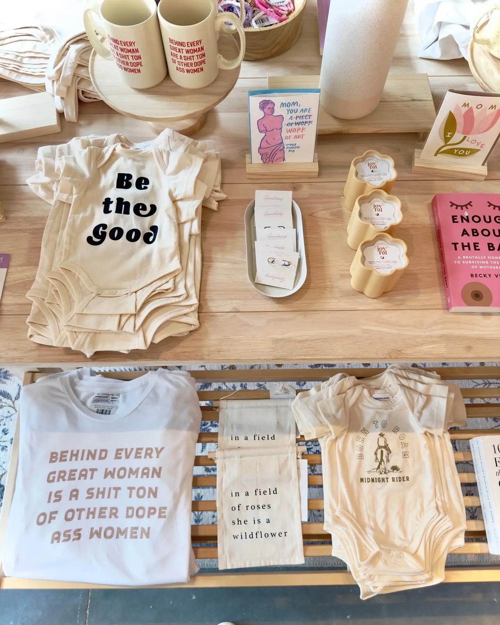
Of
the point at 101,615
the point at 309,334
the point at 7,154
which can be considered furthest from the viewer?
the point at 101,615

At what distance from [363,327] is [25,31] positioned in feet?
3.41

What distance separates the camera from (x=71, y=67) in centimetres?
104

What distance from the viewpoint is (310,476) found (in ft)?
3.70

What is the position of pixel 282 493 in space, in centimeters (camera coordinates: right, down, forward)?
(8, 43, 109)

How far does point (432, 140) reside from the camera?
38.3 inches

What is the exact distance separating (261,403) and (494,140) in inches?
30.9

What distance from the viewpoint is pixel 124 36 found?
2.63 ft

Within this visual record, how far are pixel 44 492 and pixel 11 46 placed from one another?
41.1 inches

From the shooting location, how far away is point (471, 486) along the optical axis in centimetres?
144

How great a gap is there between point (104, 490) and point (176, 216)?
63 centimetres

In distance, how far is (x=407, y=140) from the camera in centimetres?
108

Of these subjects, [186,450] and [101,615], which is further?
[101,615]

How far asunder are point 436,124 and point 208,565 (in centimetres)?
126

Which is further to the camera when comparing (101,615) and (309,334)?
(101,615)

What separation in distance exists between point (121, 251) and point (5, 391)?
96 centimetres

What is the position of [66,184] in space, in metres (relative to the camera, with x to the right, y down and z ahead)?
(-0.37, -0.26, 0.93)

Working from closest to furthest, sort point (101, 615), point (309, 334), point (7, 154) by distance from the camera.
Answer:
point (309, 334) < point (7, 154) < point (101, 615)

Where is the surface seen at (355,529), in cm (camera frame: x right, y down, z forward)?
(23, 48, 102)

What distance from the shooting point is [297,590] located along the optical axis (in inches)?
53.7

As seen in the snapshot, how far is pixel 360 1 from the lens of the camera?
2.66 feet

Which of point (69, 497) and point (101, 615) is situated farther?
point (101, 615)

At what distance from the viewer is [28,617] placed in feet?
4.39
